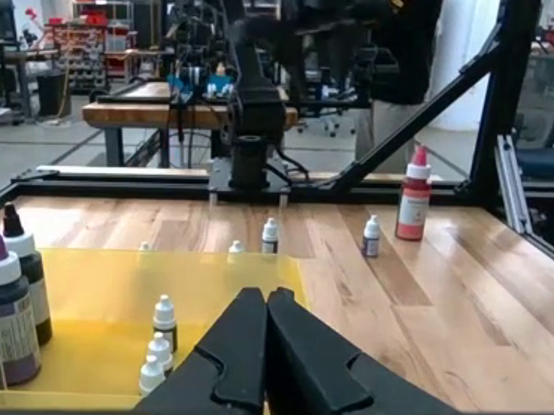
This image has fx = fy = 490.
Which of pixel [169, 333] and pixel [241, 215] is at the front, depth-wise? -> pixel [169, 333]
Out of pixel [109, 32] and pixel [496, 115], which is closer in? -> pixel [496, 115]
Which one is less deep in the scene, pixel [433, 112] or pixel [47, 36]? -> pixel [433, 112]
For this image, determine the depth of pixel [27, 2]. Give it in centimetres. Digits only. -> 442
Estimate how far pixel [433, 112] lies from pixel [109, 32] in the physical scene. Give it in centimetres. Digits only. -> 432
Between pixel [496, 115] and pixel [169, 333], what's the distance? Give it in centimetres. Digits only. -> 62
